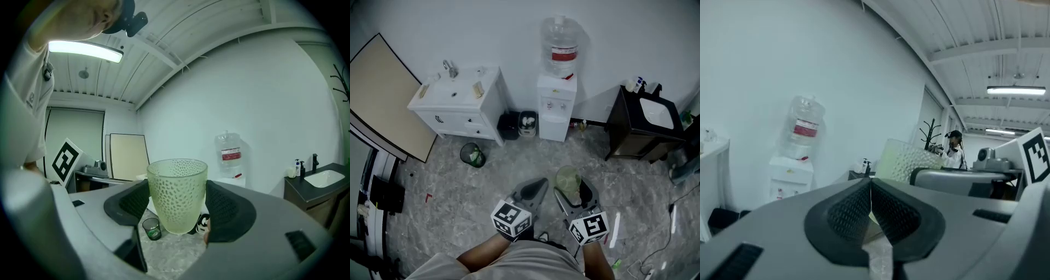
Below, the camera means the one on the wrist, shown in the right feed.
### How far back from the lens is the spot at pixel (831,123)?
103.3 centimetres

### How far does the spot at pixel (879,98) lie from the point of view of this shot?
135.4 centimetres

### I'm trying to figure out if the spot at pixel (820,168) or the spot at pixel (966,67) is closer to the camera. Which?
the spot at pixel (820,168)

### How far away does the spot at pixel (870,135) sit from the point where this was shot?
138.0 centimetres

